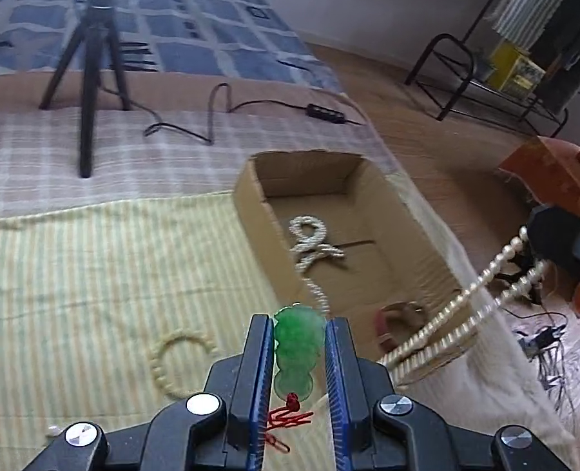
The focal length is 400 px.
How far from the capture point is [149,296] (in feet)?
1.055

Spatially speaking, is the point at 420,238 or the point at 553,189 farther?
the point at 553,189

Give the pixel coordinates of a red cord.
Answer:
(286,421)

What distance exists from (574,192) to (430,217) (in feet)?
4.157

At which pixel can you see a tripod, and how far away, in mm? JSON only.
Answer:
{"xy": [89, 79], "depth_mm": 342}

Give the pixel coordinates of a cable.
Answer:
(229, 107)

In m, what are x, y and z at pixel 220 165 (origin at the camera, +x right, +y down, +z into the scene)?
(-0.084, -0.083, 0.466)

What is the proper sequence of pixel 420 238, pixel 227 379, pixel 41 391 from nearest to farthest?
pixel 227 379 → pixel 41 391 → pixel 420 238

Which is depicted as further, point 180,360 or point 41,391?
point 180,360

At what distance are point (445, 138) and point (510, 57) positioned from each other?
0.748 m

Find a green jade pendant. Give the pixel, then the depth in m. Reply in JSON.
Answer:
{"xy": [296, 353], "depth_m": 0.123}

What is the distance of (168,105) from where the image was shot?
502mm

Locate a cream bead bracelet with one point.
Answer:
[183, 359]

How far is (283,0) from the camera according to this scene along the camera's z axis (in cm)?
158.7

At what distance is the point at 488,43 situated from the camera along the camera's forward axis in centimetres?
190.0

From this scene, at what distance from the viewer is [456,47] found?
6.397 feet

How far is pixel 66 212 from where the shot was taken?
33.1 cm

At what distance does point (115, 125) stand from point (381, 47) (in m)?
1.956

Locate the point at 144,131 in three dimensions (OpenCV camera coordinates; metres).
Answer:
(-0.178, -0.126, 0.449)

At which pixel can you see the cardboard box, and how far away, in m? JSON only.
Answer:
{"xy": [425, 240], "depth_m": 0.424}

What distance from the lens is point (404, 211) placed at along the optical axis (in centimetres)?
44.2

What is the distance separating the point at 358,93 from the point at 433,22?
864mm

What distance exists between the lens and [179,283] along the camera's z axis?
1.121 ft
